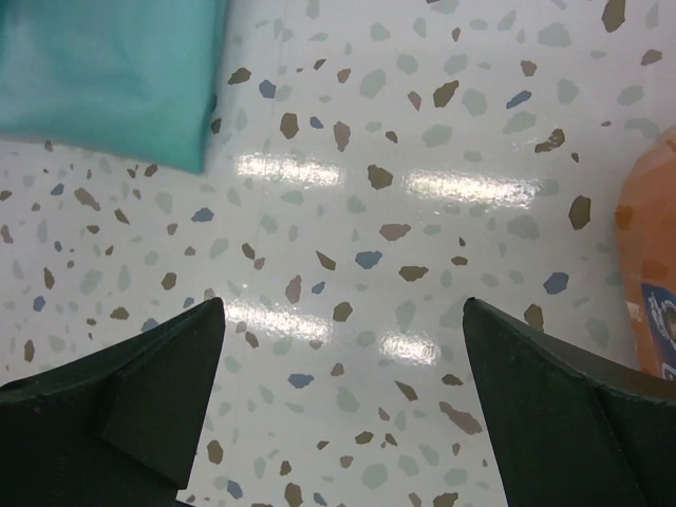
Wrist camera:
tool tip to the teal cloth seen at <113, 76>:
27.8 cm.
